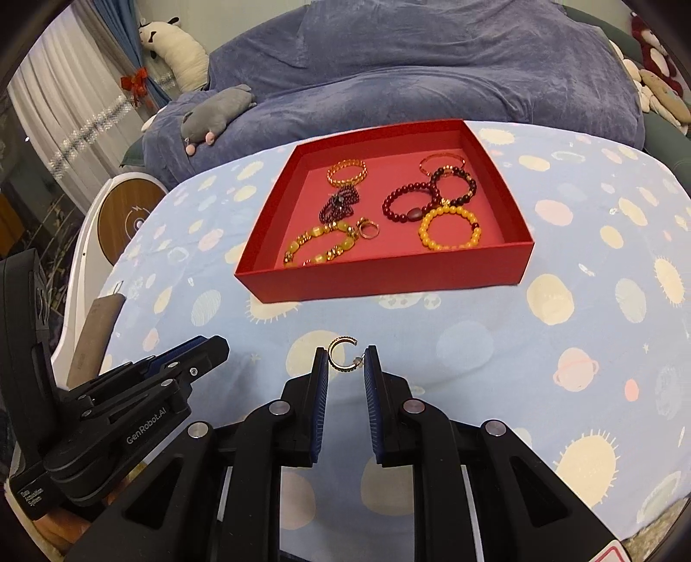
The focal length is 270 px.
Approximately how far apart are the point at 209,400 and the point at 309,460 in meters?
0.195

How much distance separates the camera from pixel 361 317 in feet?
0.715

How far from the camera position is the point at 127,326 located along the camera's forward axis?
320mm

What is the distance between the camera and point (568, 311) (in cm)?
16.3

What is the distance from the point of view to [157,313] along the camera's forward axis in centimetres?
30.8

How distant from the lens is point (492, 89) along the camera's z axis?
0.587 meters

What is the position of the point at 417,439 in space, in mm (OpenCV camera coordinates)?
(21, 43, 68)

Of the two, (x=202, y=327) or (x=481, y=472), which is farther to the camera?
(x=202, y=327)

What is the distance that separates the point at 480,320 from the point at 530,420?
8.6cm

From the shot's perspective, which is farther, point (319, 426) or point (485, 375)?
point (485, 375)

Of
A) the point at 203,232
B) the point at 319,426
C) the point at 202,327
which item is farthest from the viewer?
the point at 203,232

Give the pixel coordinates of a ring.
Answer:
(368,230)

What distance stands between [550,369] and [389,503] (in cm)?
14.5

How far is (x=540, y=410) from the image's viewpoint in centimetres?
13.5

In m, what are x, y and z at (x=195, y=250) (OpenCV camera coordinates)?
(-0.230, -0.061, 0.359)

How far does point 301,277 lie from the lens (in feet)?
0.691

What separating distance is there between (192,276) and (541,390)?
1.322ft

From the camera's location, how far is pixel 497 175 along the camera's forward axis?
0.661 feet

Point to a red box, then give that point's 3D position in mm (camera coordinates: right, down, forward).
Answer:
(389, 281), at (33, -7, 205)
